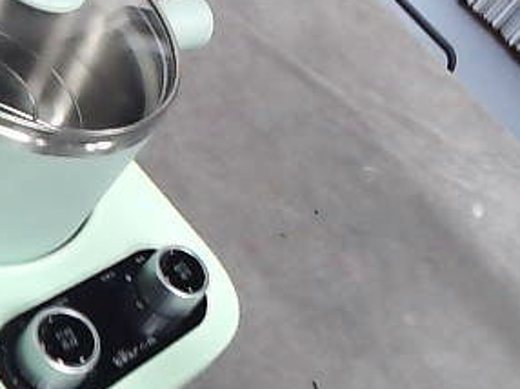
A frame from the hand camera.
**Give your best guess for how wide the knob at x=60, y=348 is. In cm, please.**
3.3cm

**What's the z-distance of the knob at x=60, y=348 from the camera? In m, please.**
0.350m

